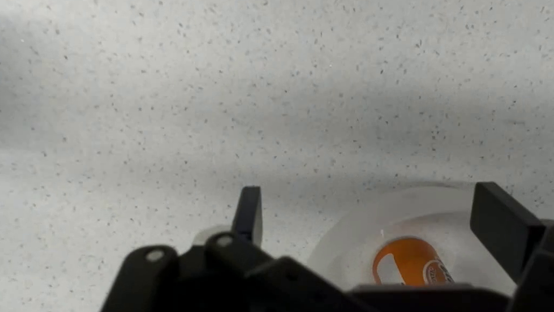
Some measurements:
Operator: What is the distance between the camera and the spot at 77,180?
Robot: 309 mm.
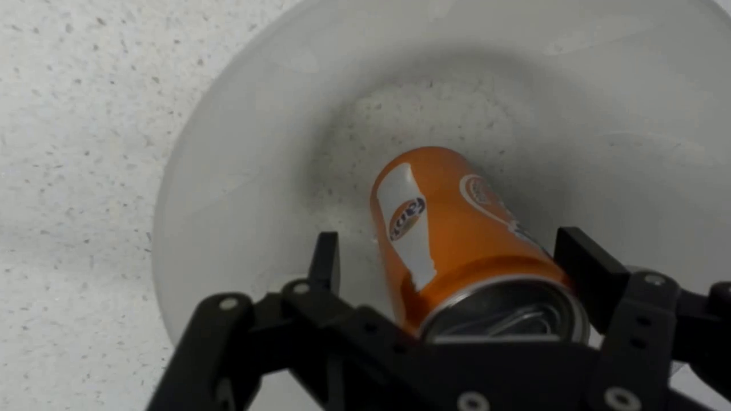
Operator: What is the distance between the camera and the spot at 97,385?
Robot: 253 mm.
